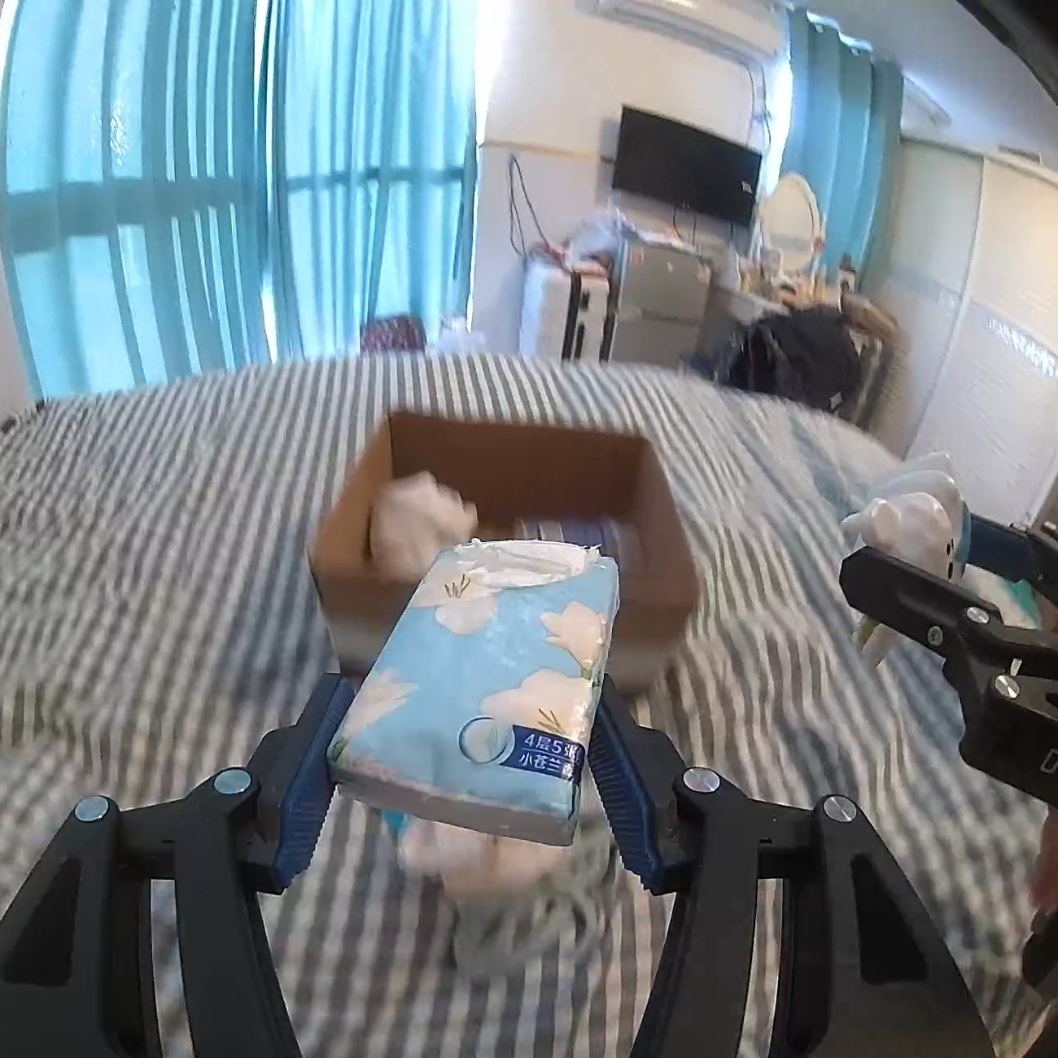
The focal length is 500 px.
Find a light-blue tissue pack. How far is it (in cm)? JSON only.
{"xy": [467, 725], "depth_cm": 8.9}
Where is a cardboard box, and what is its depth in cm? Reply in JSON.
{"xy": [517, 472], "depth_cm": 41.3}
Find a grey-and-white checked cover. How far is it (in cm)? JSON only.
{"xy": [101, 611], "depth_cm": 32.3}
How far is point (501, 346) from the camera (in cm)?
218.0
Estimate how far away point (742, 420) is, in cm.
61.6
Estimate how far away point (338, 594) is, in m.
0.266
